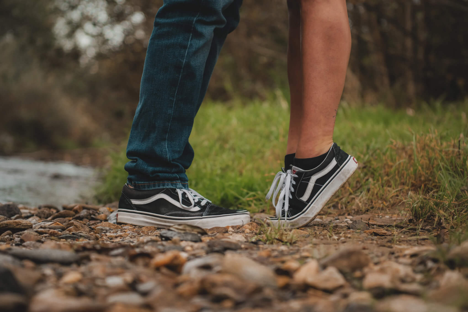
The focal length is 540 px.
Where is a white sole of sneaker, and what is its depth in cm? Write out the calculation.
Pixel: (173, 221)
Opposite edges: (117, 218), (250, 221)
Span in pixels = sqrt((250 - 117)^2 + (221 - 218)^2) = 133 px
Real span: about 30.4 cm
Depth = focal length * real span / span in pixels = 540 * 30.4 / 133 = 123.4 cm
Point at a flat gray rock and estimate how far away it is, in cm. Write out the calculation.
Pixel: (45, 256)
Opposite edges: (8, 252), (79, 257)
Span in pixels = sqrt((79 - 8)^2 + (257 - 252)^2) = 71 px
Real span: about 12.0 cm
Depth = focal length * real span / span in pixels = 540 * 12.0 / 71 = 91.3 cm
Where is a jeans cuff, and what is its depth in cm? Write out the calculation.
Pixel: (158, 185)
Opposite edges: (127, 183), (188, 184)
Span in pixels = sqrt((188 - 127)^2 + (184 - 183)^2) = 61 px
Real span: about 14.0 cm
Depth = focal length * real span / span in pixels = 540 * 14.0 / 61 = 123.9 cm
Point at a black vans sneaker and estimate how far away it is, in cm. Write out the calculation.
Pixel: (174, 209)
Opposite edges: (119, 204), (250, 217)
Span in pixels = sqrt((250 - 119)^2 + (217 - 204)^2) = 132 px
Real span: about 30.1 cm
Depth = focal length * real span / span in pixels = 540 * 30.1 / 132 = 123.1 cm
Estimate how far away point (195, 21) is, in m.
1.181
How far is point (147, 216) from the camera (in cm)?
122.9
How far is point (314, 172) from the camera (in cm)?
120.1
